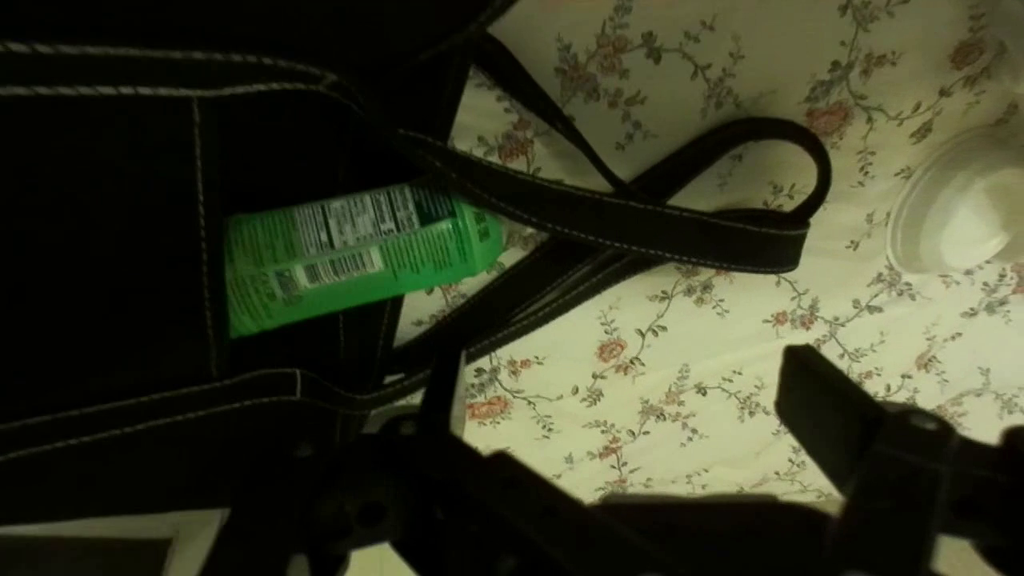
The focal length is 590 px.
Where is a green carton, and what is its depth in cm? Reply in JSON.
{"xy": [353, 261], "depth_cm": 31.1}
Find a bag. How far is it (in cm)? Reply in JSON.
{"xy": [104, 240], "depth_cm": 27.8}
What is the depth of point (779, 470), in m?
0.626
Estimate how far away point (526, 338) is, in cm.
45.6
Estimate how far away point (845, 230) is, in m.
0.484
